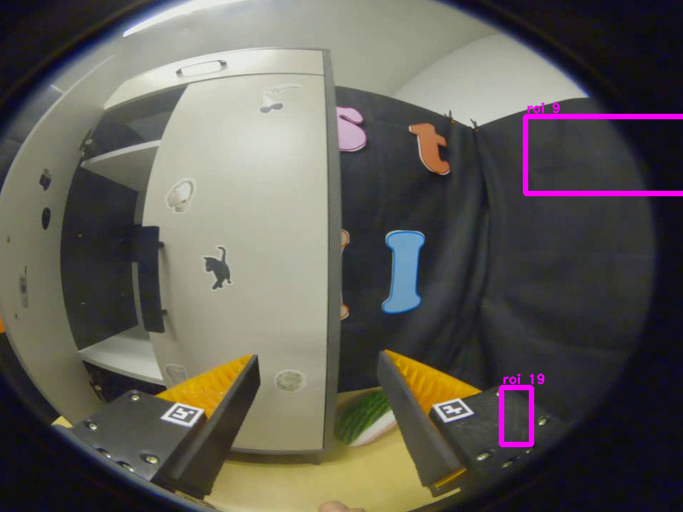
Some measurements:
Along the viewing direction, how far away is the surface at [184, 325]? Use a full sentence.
The surface at [184, 325] sits 22.5 centimeters from the camera.
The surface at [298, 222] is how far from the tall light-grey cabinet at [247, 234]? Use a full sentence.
The Euclidean distance from the tall light-grey cabinet at [247, 234] to the surface at [298, 222] measures 6.5 centimeters.
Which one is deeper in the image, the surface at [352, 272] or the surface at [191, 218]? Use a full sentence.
Comparing the surface at [352, 272] and the surface at [191, 218], the more distant object is the surface at [352, 272].
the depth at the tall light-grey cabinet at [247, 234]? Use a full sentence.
The camera sees the tall light-grey cabinet at [247, 234] at a depth of 25.3 centimeters.
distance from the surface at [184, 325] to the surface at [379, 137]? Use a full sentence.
The Euclidean distance from the surface at [184, 325] to the surface at [379, 137] measures 84.4 centimeters.
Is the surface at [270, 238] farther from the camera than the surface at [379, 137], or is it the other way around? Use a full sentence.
Of the surface at [270, 238] and the surface at [379, 137], the one farther from the camera is the surface at [379, 137].
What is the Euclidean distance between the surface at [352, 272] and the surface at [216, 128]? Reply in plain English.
Straight-line distance, the surface at [352, 272] to the surface at [216, 128]: 59.5 centimeters.
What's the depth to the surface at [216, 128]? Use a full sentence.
The surface at [216, 128] has a depth from the camera of 23.5 centimeters.
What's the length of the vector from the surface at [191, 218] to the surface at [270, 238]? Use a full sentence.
The real-world distance between the surface at [191, 218] and the surface at [270, 238] is approximately 10.3 centimeters.
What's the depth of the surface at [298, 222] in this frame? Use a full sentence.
The photo places the surface at [298, 222] at a depth of 27.4 centimeters.
